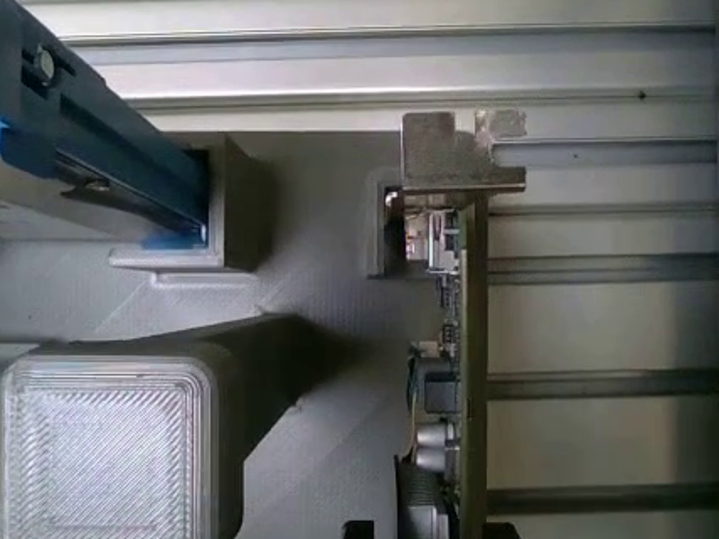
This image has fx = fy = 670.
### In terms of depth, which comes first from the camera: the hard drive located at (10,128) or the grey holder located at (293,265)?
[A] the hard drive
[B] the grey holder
A

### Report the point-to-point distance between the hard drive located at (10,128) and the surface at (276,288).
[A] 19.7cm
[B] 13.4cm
B

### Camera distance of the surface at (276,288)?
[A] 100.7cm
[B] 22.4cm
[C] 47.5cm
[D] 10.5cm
B

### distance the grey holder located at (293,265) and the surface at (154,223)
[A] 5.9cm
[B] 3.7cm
A

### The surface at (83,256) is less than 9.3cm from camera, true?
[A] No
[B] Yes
A

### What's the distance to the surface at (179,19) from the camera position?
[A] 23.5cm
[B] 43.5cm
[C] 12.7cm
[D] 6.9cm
A

